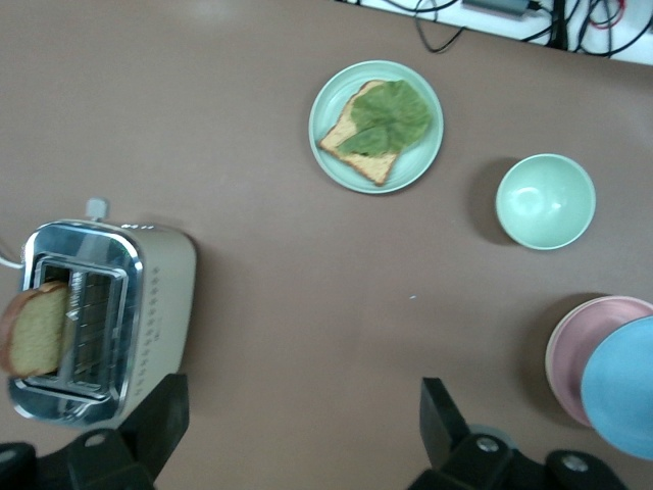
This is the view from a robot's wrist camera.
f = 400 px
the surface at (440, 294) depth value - 62 centimeters
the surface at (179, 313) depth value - 58 centimeters
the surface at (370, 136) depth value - 58 centimeters
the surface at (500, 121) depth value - 61 centimeters
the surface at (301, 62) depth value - 62 centimeters
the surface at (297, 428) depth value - 64 centimeters
